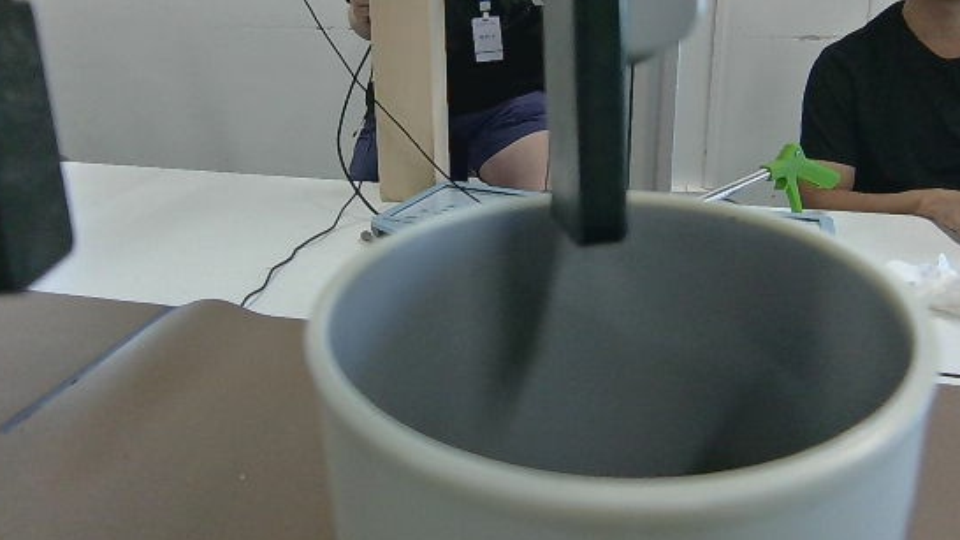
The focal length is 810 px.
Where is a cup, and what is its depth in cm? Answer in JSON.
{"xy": [672, 414], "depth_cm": 14.6}
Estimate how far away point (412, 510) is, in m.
0.087
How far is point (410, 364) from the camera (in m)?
0.132
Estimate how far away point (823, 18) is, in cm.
231.3
